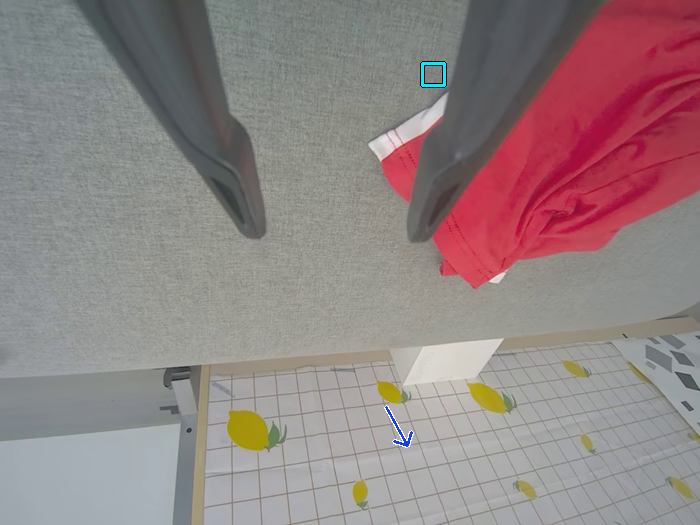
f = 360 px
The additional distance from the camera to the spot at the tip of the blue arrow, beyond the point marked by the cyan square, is 58.2 cm.
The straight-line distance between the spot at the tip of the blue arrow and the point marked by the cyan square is 76.8 cm.
